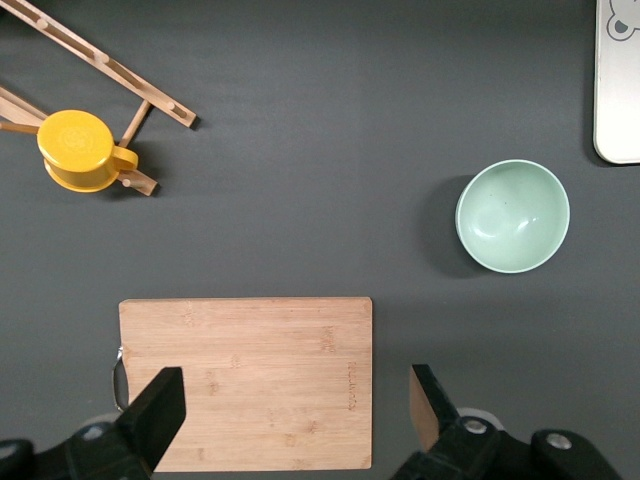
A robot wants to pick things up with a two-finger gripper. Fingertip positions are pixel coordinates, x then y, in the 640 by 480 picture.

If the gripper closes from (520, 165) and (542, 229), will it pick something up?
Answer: No

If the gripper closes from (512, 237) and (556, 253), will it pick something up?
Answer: Yes

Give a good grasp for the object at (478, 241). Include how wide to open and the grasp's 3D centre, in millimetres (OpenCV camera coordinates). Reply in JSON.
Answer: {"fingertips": [[490, 279], [507, 218]], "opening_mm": 80, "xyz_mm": [222, 6, 489]}

